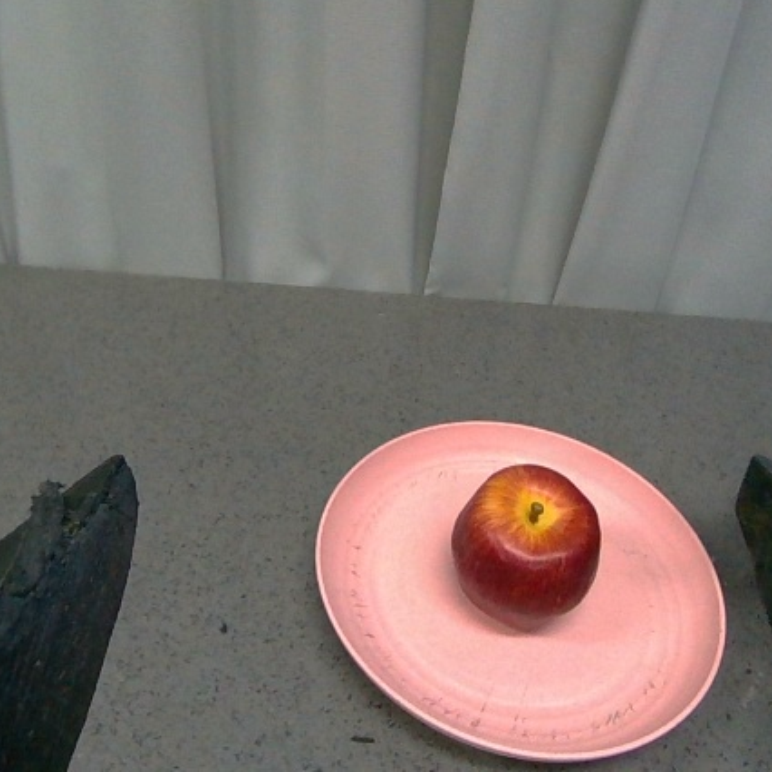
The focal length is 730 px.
the apple lateral offset relative to the gripper = Right: 7.5 cm
the salmon-pink plate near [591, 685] left-right relation to gripper = Right
the apple along-axis distance ahead of gripper = 19.4 cm
the salmon-pink plate offset from the gripper tips along pointing direction = 15.6 cm
